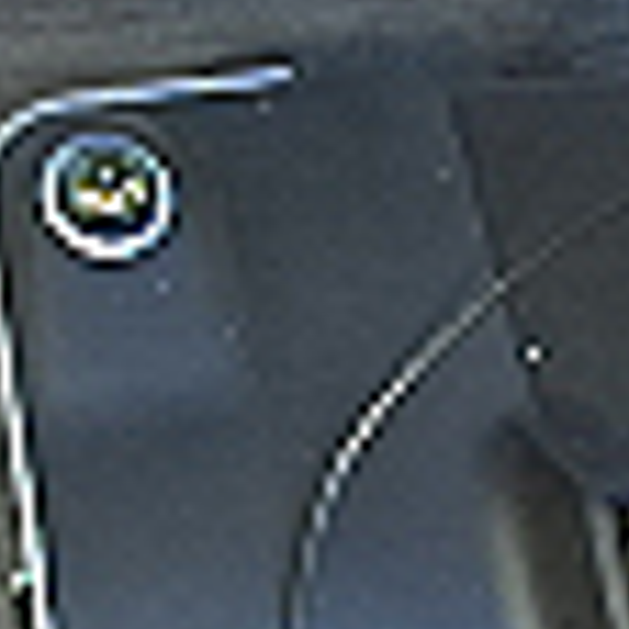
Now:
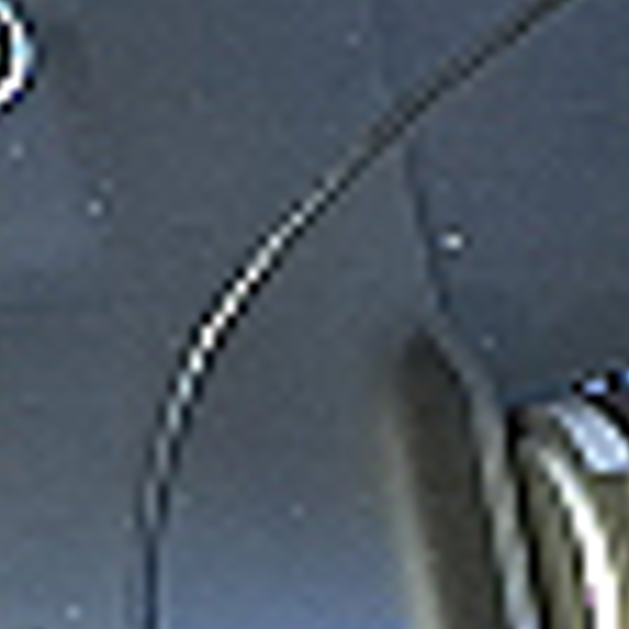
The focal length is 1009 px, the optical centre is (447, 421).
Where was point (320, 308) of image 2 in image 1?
[435, 422]
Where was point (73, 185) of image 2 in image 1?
[212, 316]
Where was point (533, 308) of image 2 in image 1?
[611, 415]
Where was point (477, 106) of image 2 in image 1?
[548, 232]
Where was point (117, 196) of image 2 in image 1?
[251, 326]
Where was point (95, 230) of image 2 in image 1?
[232, 357]
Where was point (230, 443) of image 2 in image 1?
[363, 549]
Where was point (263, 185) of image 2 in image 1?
[380, 310]
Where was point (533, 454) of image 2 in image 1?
out of view
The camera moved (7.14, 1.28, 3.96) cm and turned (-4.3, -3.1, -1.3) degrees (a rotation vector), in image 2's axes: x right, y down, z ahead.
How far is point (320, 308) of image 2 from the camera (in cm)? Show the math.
In image 1: (435, 422)
Lens distortion: small
Without the rotation = (435, 422) rotated by (4.3, 3.1, 1.3) degrees = (491, 346)
Disparity in x = 491 − 320 = 171 px
Pixels from centre = 491 − 447 = 44 px
Depth = (focal length × move right − pixels from centre × move ahead) / disparity = (1009 × 7.14 − 44 × 3.96) / 171 = (7204.26 − 174.24) / 171 = 7030.02 / 171 = 41.1 cm
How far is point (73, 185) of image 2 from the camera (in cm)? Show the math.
In image 1: (212, 316)
Lens distortion: small
Without the rotation = (212, 316) rotated by (4.3, 3.1, 1.3) degrees = (270, 236)
Disparity in x = 270 − 73 = 197 px
Pixels from centre = 270 − 447 = -177 px
Depth = (focal length × move right − pixels from centre × move ahead) / disparity = (1009 × 7.14 − (-177) × 3.96) / 197 = (7204.26 − (-700.92)) / 197 = 7905.18 / 197 = 40.1 cm
